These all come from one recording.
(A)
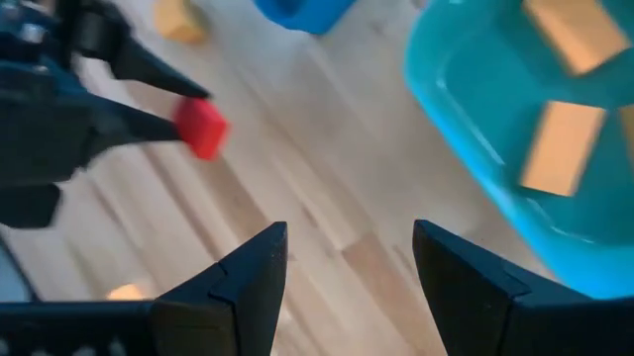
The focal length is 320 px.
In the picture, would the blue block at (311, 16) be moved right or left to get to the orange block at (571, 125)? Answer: right
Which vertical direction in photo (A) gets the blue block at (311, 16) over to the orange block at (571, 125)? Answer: down
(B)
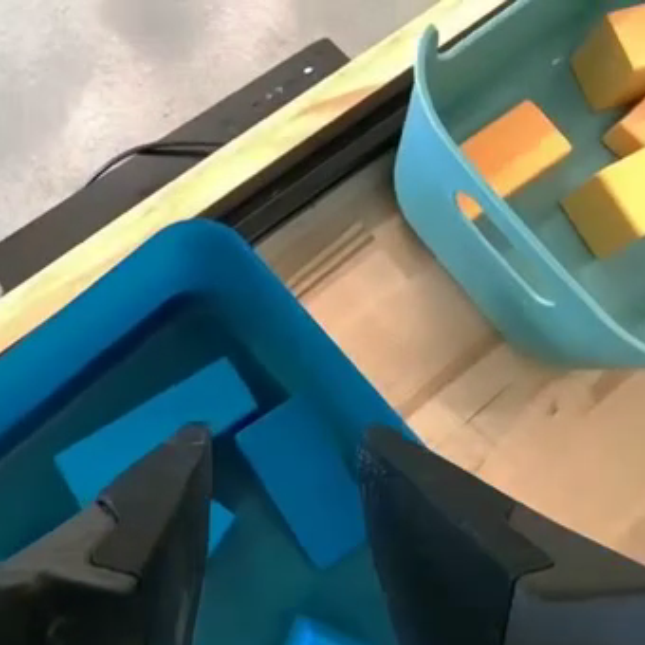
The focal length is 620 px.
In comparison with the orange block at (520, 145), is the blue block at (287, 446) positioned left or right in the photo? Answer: left
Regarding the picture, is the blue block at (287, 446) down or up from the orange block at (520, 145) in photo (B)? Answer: down
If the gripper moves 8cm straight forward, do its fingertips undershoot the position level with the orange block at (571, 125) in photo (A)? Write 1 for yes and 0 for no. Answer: 1
